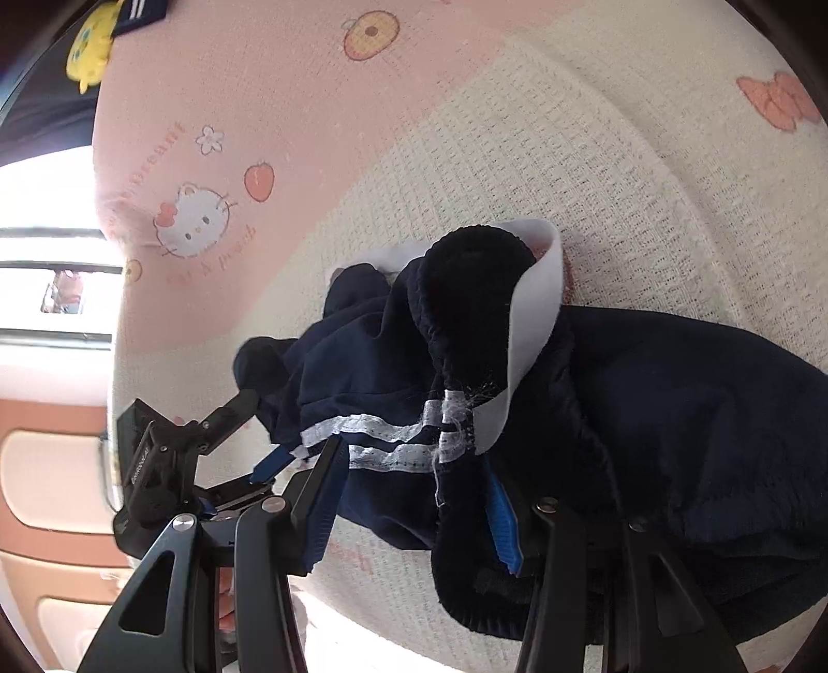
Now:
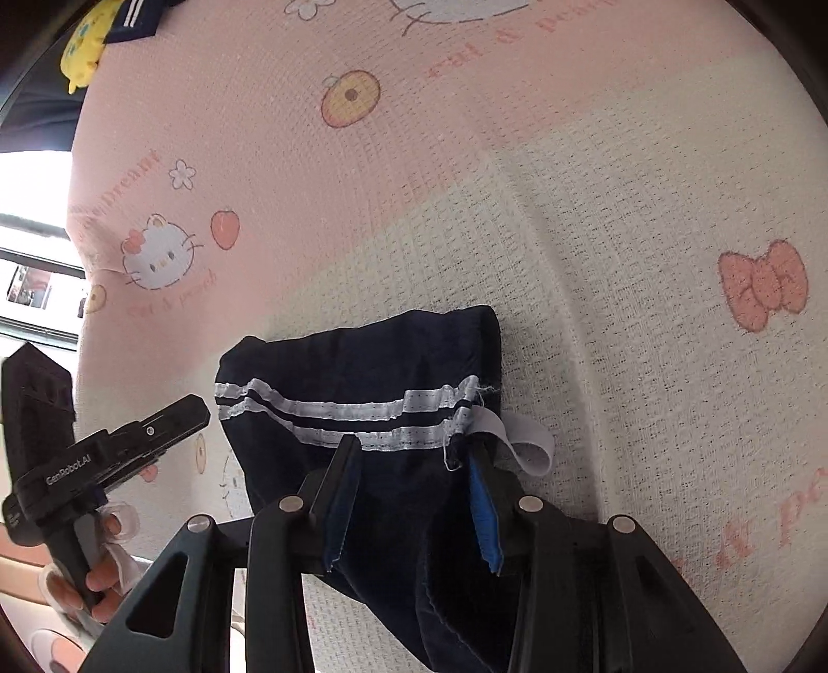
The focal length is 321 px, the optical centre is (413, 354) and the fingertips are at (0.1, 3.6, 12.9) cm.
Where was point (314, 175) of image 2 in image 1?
[346, 104]
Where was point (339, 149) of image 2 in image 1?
[368, 76]
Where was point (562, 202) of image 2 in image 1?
[588, 57]
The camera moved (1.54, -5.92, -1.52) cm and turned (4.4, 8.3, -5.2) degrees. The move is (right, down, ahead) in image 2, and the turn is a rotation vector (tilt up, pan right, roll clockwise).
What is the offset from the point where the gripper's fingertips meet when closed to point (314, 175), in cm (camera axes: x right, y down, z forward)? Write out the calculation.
Match in image 1: (346, 104)
Lens distortion: too large to triangulate
Estimated depth ≈ 25.7 cm
Right of the camera ≈ -9.4 cm
Down from the camera ≈ -16.9 cm
From the fingertips = (right, down, depth) − fingertips = (-9.4, -16.9, 25.7) − (0.1, 3.6, 12.9) = (-9.5, -20.5, 12.8) cm
Between the fingers? no
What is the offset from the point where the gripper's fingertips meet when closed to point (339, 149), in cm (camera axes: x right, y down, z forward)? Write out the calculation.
Match in image 1: (368, 76)
Lens distortion: too large to triangulate
Estimated depth ≈ 23.7 cm
Right of the camera ≈ -6.6 cm
Down from the camera ≈ -18.3 cm
From the fingertips = (right, down, depth) − fingertips = (-6.6, -18.3, 23.7) − (0.1, 3.6, 12.9) = (-6.7, -21.9, 10.8) cm
Between the fingers? no
